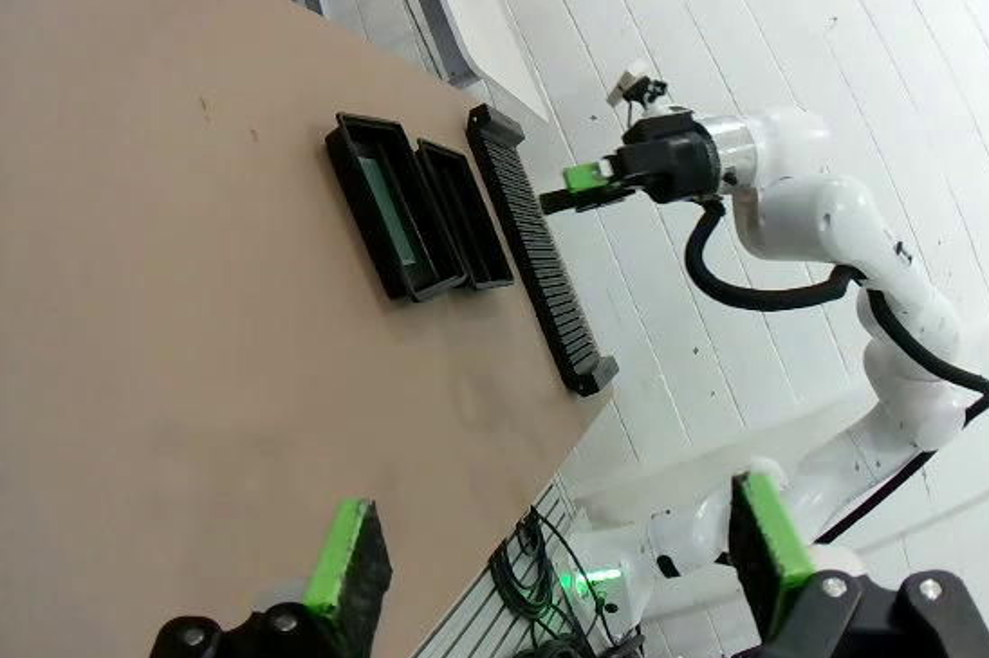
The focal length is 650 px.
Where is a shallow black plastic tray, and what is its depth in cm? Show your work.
Location: (419, 244)
Opposite edges: (353, 116), (432, 296)
Apparent size = √((432 - 353)² + (296 - 116)²) = 197 px
True size ≈ 19.1 cm
Depth = focal length · true size / apparent size = 650 · 19.1 / 197 = 63.0 cm
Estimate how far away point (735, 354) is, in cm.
207.4
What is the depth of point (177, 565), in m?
0.266
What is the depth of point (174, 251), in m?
0.347
